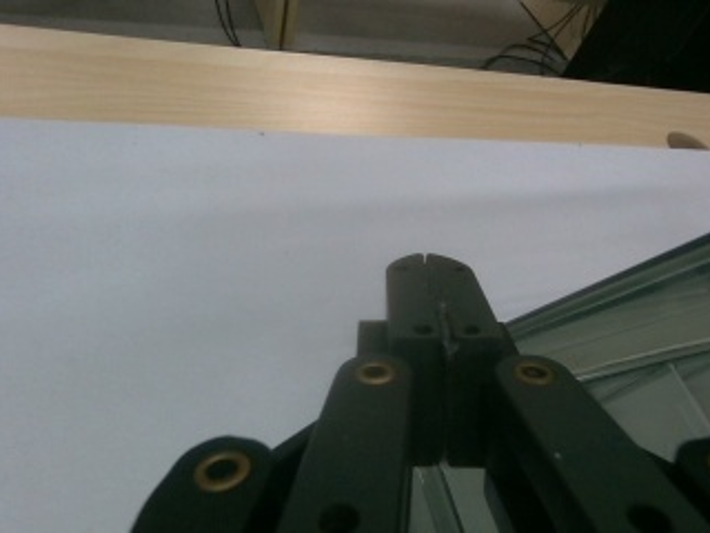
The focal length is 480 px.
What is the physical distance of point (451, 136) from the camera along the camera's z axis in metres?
0.31

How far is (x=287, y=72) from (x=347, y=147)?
95 mm

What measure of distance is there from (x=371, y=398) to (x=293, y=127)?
24.0 centimetres

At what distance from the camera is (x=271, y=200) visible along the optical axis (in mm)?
216

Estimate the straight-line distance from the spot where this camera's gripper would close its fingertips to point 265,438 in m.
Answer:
0.08

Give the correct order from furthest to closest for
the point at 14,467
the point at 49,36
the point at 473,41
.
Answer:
the point at 473,41 → the point at 49,36 → the point at 14,467

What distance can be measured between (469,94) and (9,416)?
1.047ft

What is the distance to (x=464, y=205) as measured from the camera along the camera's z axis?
0.24 m

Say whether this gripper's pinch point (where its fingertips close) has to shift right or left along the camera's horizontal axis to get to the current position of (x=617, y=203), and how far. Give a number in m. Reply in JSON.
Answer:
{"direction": "right", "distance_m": 0.141}

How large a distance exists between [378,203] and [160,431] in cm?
13.4

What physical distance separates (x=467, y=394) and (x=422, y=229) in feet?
0.52

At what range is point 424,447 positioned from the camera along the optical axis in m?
0.07

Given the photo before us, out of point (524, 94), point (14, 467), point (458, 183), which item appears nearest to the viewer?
point (14, 467)

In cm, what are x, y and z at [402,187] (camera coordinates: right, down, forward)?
(2.4, -3.9, 24.1)

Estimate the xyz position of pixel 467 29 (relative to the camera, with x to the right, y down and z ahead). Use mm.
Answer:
(410, -864, 1735)

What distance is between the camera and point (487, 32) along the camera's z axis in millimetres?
1767

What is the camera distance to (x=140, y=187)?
0.20m

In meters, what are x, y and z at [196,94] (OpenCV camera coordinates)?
(-0.090, -0.098, 0.277)

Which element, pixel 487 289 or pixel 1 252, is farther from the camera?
pixel 487 289

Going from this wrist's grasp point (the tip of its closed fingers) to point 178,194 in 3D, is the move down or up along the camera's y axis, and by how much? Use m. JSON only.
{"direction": "up", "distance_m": 0.038}

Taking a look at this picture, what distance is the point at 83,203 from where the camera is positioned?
0.633 ft

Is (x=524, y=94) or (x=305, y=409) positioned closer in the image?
(x=305, y=409)

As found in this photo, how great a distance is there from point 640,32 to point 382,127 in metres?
1.22

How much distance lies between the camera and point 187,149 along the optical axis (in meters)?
0.22

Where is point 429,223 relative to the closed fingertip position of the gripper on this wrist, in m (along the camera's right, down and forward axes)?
(0.021, -0.028, 0.119)

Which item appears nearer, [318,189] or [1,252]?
[1,252]

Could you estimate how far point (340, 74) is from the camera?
0.32m
